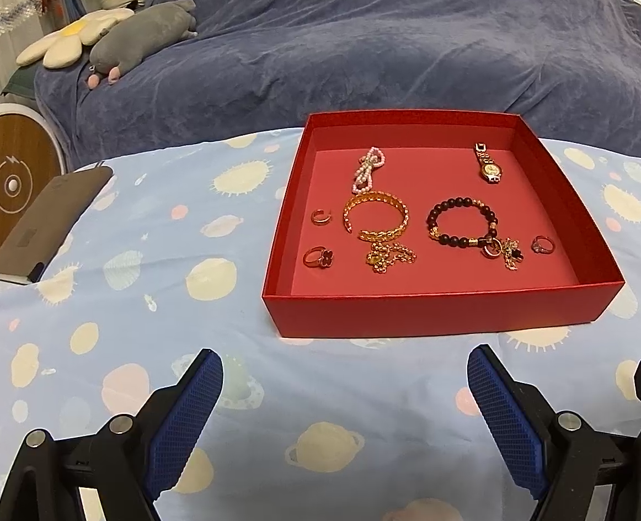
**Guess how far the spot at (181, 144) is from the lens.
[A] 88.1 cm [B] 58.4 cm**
A

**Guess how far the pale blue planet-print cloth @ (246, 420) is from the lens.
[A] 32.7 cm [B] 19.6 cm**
B

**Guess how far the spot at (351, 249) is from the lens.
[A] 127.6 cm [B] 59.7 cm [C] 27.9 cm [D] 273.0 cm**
C

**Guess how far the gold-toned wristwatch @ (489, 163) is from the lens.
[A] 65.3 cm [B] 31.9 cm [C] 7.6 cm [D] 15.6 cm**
B

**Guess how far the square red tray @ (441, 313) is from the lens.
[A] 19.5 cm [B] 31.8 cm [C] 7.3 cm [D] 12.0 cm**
A

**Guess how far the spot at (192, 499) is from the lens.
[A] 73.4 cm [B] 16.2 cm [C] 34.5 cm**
B

